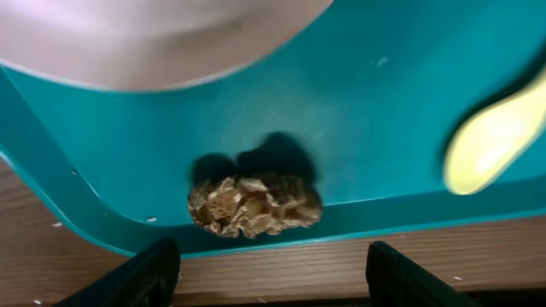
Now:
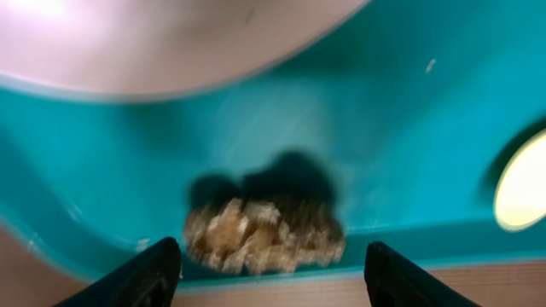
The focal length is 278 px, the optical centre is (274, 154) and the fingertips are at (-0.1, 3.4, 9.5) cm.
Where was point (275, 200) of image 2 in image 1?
[262, 178]
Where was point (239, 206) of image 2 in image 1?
[232, 184]
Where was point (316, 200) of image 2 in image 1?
[294, 176]
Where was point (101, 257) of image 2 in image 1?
[117, 230]
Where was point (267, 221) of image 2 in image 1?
[255, 194]
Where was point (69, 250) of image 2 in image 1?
[90, 225]
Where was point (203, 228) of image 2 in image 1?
[202, 203]
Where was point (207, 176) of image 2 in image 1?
[207, 156]
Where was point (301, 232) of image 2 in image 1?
[283, 201]
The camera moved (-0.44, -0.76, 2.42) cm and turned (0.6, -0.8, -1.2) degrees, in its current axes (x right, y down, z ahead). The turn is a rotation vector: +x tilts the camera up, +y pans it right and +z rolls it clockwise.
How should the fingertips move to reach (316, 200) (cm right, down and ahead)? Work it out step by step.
Match in image 1: (294, 176)
Lens distortion: small
Corrected for the turn = (294, 176) rotated by (-0.6, 0.8, 1.2) degrees = (297, 179)
Disparity in y = 179 - 200 = -21 px
Pixels from centre = 179 - 154 = 25 px
Depth = (focal length · move down - pixels from centre · move ahead) / disparity = (278 · (-0.76) - 25 · 2.42) / (-21) = (-211.28 - 60.5) / (-21) = -271.78 / (-21) = 12.9 cm
Right of the camera = (x - centre x) · depth / focal length = (316 - 274) · 12.9 / 278 = 1.9 cm
Down from the camera = (y - centre y) · depth / focal length = (200 - 154) · 12.9 / 278 = 2.1 cm
From the fingertips = (right, down, depth) - fingertips = (1.9, 2.1, 12.9) - (-0.1, 3.4, 9.5) = (2.0, -1.3, 3.4) cm
Between the fingers? no
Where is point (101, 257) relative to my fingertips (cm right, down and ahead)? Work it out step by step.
Match in image 1: (117, 230)
Lens distortion: small
Corrected for the turn = (117, 230) rotated by (-0.6, 0.8, 1.2) degrees = (120, 229)
Disparity in y = 229 - 257 = -28 px
Pixels from centre = 229 - 154 = 75 px
Depth = (focal length · move down - pixels from centre · move ahead) / disparity = (278 · (-0.76) - 75 · 2.42) / (-28) = (-211.28 - 181.5) / (-28) = -392.78 / (-28) = 14.0 cm
Right of the camera = (x - centre x) · depth / focal length = (101 - 274) · 14.0 / 278 = -8.7 cm
Down from the camera = (y - centre y) · depth / focal length = (257 - 154) · 14.0 / 278 = 5.2 cm
From the fingertips = (right, down, depth) - fingertips = (-8.7, 5.2, 14.0) - (-0.1, 3.4, 9.5) = (-8.6, 1.8, 4.5) cm
Between the fingers? no
